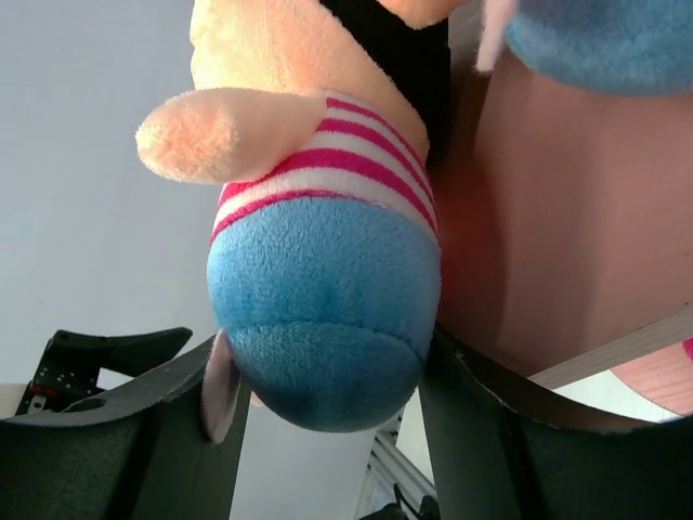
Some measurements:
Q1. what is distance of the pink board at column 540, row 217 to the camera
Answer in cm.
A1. 11.5

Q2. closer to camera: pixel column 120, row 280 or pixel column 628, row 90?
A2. pixel column 628, row 90

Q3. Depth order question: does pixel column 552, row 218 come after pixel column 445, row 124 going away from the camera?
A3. No

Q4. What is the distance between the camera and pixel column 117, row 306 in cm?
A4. 69.7

